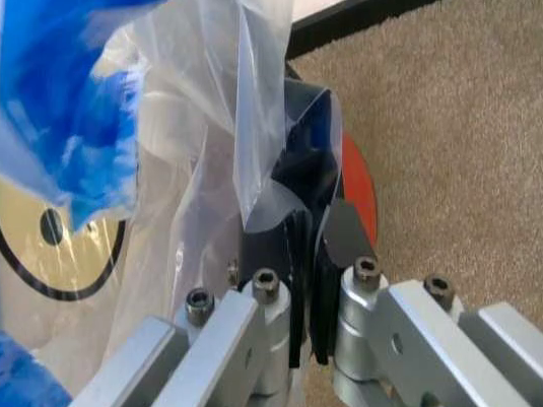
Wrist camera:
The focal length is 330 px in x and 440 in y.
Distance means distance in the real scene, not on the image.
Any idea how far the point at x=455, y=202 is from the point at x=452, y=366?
14.6 inches
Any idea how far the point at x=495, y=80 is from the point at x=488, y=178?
3.7 inches
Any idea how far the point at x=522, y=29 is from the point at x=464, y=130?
4.4 inches
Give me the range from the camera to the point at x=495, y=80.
15.8 inches
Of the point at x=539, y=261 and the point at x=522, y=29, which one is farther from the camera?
The point at x=522, y=29
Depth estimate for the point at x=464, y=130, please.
15.9 inches
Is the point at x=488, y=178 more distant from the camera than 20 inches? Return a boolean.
False
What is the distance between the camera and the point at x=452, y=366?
2.6 inches
